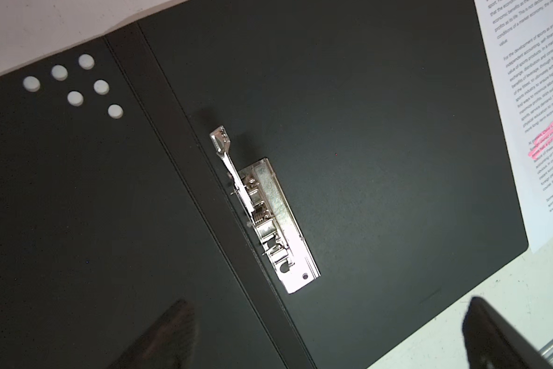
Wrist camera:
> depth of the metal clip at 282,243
23.4 cm
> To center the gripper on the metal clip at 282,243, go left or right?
left
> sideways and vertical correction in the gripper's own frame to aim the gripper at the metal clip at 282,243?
left: 2.8 cm, down: 8.0 cm
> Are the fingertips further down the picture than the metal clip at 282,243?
yes
